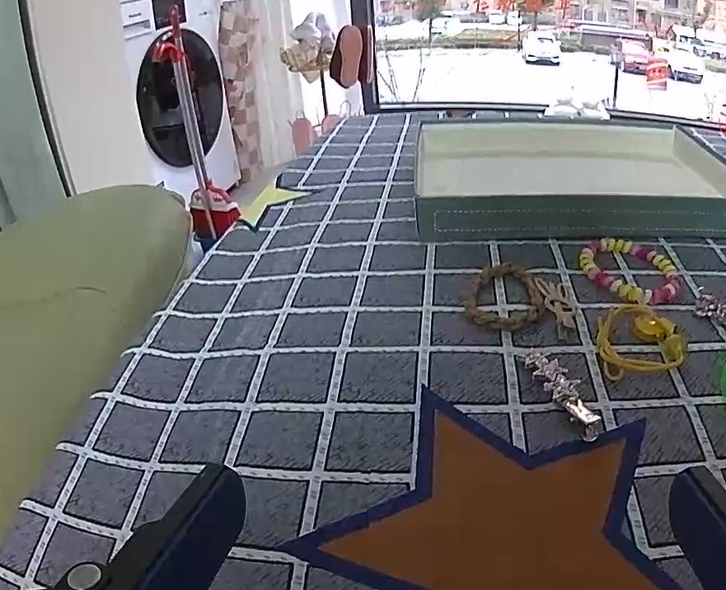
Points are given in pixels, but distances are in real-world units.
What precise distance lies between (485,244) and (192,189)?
1581 mm

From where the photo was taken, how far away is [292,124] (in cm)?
196.2

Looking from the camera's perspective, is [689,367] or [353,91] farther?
[353,91]

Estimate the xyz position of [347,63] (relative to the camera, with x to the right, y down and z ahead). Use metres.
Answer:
(-0.085, -0.862, 1.772)

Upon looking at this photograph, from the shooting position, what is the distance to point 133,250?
1.988 feet

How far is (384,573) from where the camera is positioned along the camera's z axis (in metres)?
0.161

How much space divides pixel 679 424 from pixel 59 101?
1.070m

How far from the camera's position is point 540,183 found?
417mm

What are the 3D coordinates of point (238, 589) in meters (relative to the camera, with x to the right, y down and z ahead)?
(-0.050, 0.106, 0.161)

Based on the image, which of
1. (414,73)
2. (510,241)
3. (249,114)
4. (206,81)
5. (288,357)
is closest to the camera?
(288,357)

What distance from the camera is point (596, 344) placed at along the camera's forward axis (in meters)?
0.242

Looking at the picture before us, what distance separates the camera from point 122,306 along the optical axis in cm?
54.2

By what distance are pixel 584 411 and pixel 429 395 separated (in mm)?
72

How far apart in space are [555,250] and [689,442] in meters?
0.174

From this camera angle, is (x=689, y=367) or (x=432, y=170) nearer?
(x=689, y=367)

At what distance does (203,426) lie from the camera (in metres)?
0.235

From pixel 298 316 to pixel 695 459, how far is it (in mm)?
225

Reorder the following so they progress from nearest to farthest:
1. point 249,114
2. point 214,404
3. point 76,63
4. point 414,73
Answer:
point 214,404 → point 76,63 → point 249,114 → point 414,73

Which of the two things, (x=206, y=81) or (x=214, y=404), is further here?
(x=206, y=81)

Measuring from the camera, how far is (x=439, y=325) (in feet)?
0.904

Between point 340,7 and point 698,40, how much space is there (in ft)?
5.097

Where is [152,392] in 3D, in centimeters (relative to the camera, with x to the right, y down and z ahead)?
(-11.8, 5.1, 26.1)

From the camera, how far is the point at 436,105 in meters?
2.179
